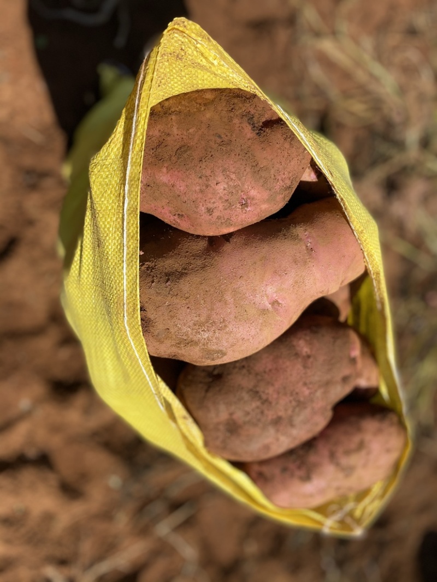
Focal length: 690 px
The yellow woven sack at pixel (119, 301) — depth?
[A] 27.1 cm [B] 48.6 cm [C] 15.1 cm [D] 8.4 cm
[B]
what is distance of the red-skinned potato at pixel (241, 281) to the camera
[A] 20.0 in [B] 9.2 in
[A]
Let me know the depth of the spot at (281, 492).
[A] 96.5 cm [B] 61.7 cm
[B]
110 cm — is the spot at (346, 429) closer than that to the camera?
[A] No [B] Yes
[B]
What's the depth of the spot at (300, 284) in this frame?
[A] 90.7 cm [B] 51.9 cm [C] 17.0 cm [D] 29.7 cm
[B]
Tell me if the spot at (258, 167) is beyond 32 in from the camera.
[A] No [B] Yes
[A]
